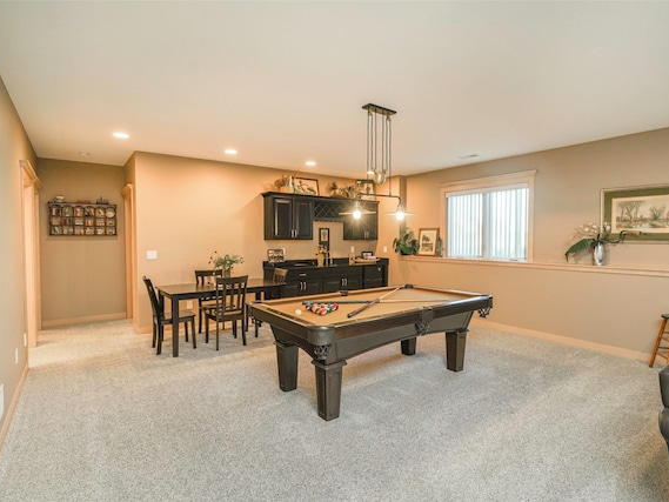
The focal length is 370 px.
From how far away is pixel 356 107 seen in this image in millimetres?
3543

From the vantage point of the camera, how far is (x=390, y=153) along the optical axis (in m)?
5.39

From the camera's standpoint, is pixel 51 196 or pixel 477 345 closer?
pixel 477 345

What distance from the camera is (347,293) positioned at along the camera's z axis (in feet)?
13.3

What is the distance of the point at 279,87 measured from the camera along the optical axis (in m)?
3.11

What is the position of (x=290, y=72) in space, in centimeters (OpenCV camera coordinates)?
(-33, -136, 282)

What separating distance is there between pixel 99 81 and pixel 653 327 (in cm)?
609

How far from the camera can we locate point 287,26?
2.22 m

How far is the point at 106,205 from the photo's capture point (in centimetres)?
636

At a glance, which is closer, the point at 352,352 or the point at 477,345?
the point at 352,352

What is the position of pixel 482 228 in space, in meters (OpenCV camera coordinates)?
(2.49, -0.37, 6.10)

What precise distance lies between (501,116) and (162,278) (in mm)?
4997

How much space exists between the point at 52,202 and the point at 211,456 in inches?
216

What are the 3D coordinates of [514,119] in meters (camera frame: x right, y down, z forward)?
(1.91, -1.39, 3.84)

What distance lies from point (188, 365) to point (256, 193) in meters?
3.23

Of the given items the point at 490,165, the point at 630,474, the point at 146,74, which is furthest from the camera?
the point at 490,165

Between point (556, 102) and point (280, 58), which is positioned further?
point (556, 102)

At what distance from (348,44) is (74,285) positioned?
6.06 meters

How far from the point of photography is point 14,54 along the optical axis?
2.62 meters

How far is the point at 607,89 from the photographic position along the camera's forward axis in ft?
9.98

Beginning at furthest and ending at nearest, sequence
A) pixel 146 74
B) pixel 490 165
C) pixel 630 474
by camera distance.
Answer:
1. pixel 490 165
2. pixel 146 74
3. pixel 630 474

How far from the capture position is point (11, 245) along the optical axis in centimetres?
324

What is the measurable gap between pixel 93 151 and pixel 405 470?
5750 millimetres
